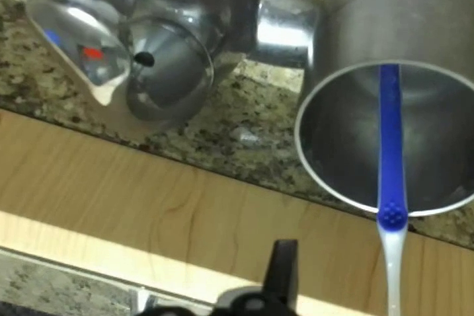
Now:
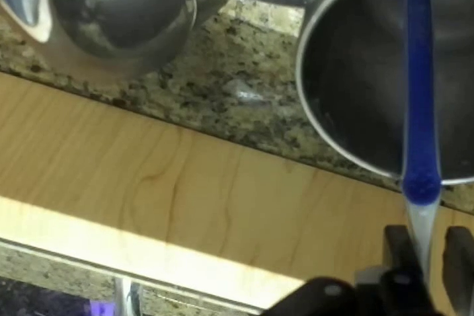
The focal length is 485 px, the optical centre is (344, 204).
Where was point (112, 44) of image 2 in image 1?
[154, 108]
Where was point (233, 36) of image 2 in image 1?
[237, 90]
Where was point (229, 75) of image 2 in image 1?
[235, 124]
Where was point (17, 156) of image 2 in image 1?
[64, 192]
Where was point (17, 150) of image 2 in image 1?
[63, 187]
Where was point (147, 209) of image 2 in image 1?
[170, 236]
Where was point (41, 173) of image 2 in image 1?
[84, 206]
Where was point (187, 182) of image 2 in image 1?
[202, 213]
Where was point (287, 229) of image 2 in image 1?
hidden
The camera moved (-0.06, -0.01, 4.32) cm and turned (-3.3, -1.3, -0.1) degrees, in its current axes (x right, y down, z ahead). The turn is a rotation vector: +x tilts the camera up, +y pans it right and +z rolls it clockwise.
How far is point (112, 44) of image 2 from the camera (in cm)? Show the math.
Match in image 1: (154, 108)
Lens distortion: small
Without the rotation = (154, 108) rotated by (3.3, 1.3, 0.1) degrees = (164, 79)
Parallax in x = 164 − 112 = 52 px
Pixels from centre = 164 − 344 = -180 px
Depth = (focal length × move right − pixels from centre × move ahead) / parallax = (485 × (-0.06) − (-180) × 4.32) / 52 = (-29.1 − (-777.6)) / 52 = 748.5 / 52 = 14.4 cm
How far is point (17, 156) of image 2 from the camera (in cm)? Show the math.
Match in image 1: (64, 192)
Lens distortion: small
Without the rotation = (64, 192) rotated by (3.3, 1.3, 0.1) degrees = (78, 164)
Parallax in x = 78 − 17 = 61 px
Pixels from centre = 78 − 344 = -266 px
Depth = (focal length × move right − pixels from centre × move ahead) / parallax = (485 × (-0.06) − (-266) × 4.32) / 61 = (-29.1 − (-1149.12)) / 61 = 1120.02 / 61 = 18.4 cm
